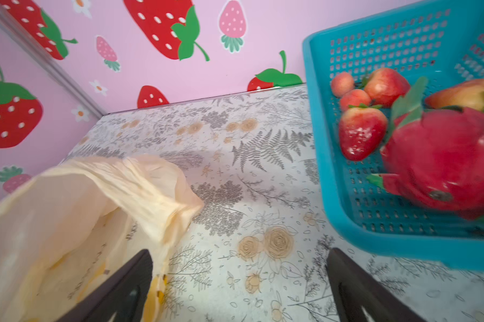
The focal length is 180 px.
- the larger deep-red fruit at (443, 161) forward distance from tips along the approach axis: 0.072 m
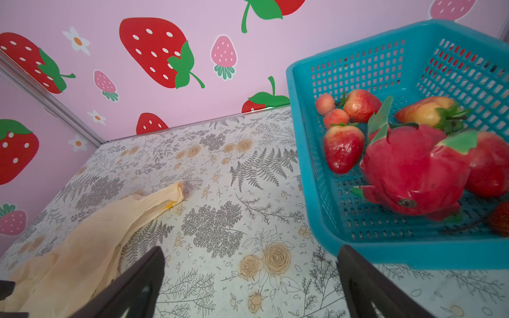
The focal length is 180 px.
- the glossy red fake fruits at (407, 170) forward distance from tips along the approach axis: 0.089 m
